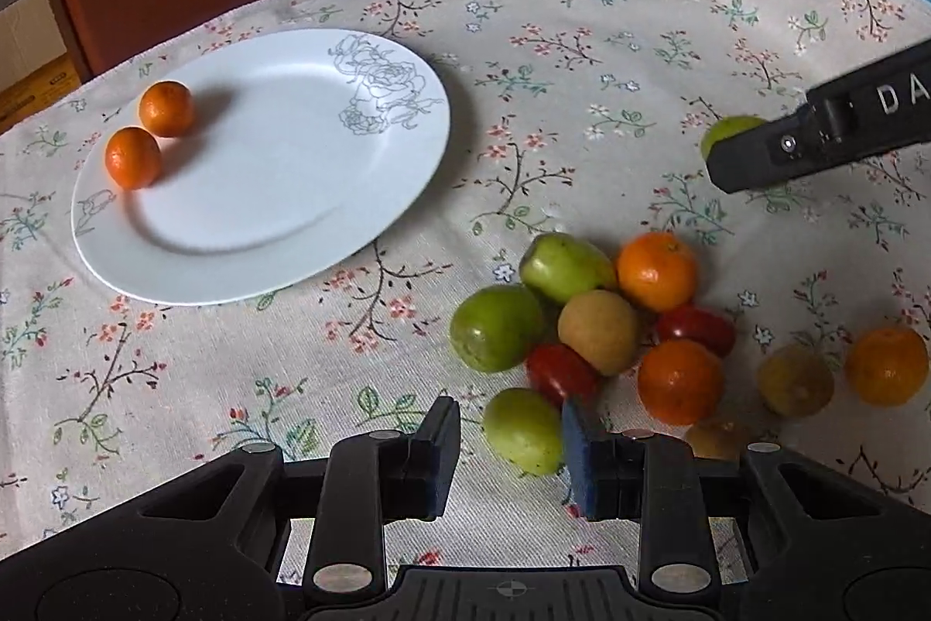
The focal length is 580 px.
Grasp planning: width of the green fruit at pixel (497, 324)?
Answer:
3.4cm.
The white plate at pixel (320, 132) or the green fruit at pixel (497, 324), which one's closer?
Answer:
The green fruit.
